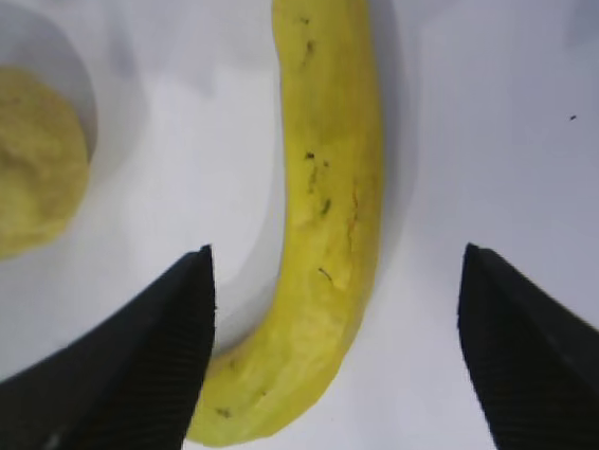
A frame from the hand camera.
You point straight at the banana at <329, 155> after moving 0.1 centimeters to the left and 1.0 centimeters up.
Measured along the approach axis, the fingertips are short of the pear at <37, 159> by 6.0 centimeters.
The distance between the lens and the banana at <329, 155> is 16.7 centimeters.
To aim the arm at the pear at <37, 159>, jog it 9.6 centimeters to the left and 0.8 centimeters up.
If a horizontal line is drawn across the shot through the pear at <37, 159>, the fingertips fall below it.
